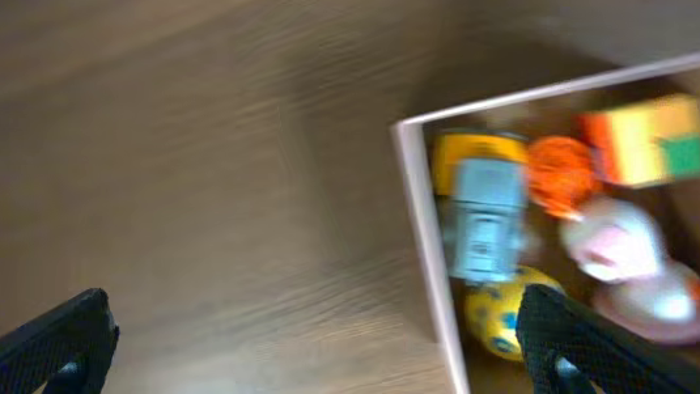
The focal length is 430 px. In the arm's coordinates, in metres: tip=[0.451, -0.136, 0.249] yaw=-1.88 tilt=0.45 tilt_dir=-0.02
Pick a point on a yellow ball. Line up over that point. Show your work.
Yellow ball: pixel (492, 303)
Spot straight below the gripper: (362, 194)
Offset right in the picture: about 0.094 m
Offset up in the picture: about -0.070 m
Picture right, in the arm's axes = (cos(yaw), sin(yaw)) = (cos(-1.88), sin(-1.88)) = (-0.304, -0.953)
Picture up, in the arm's axes = (-sin(yaw), cos(yaw)) = (0.953, -0.304)
Move = offset right * picture right + offset up * picture up = 0.094 * (-0.304, -0.953) + (-0.070) * (0.953, -0.304) = (-0.095, -0.068) m
Goal = tip + move = (0.451, -0.136) + (-0.095, -0.068) = (0.356, -0.204) m
Distance to move = sqrt((-0.095)^2 + (-0.068)^2) = 0.117 m
Lined up to begin with (within 0.02 m)? 0.117 >= 0.02, so no
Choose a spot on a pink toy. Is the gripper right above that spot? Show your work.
Pink toy: pixel (657, 300)
Spot straight below the gripper: (362, 194)
Offset right in the picture: about 0.195 m
Offset up in the picture: about -0.059 m
Picture right, in the arm's axes = (cos(yaw), sin(yaw)) = (cos(-1.88), sin(-1.88)) = (-0.304, -0.953)
Picture up, in the arm's axes = (-sin(yaw), cos(yaw)) = (0.953, -0.304)
Move = offset right * picture right + offset up * picture up = 0.195 * (-0.304, -0.953) + (-0.059) * (0.953, -0.304) = (-0.116, -0.168) m
Goal = tip + move = (0.451, -0.136) + (-0.116, -0.168) = (0.335, -0.304) m
Distance to move = sqrt((-0.116)^2 + (-0.168)^2) = 0.204 m
Lined up (within 0.02 m)? 0.204 >= 0.02, so no
